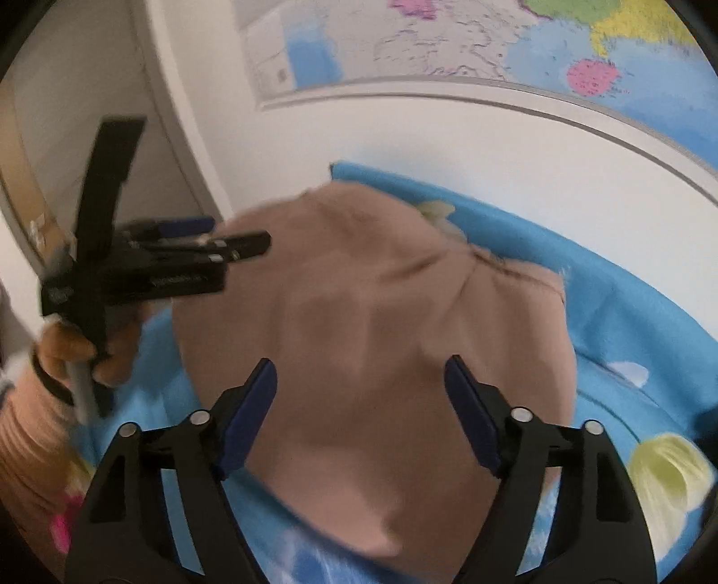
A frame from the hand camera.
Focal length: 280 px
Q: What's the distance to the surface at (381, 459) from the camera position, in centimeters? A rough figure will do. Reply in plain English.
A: It's about 11 cm away.
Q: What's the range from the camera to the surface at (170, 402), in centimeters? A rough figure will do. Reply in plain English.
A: Somewhere near 18 cm.
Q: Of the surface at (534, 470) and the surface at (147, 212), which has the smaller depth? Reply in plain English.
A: It's the surface at (534, 470).
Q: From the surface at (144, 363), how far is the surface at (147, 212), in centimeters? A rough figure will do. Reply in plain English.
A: roughly 91 cm
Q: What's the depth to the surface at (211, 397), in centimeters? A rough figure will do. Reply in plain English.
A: 15 cm, roughly.
